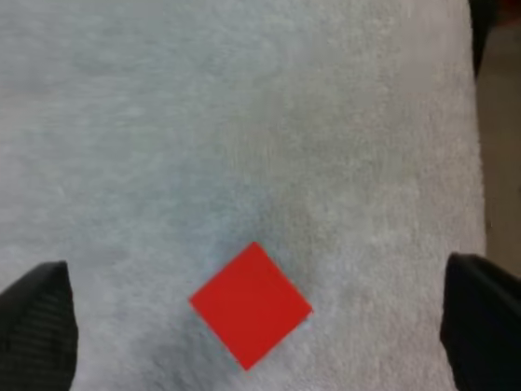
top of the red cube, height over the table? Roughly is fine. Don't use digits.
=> eight centimetres
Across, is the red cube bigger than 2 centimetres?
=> yes
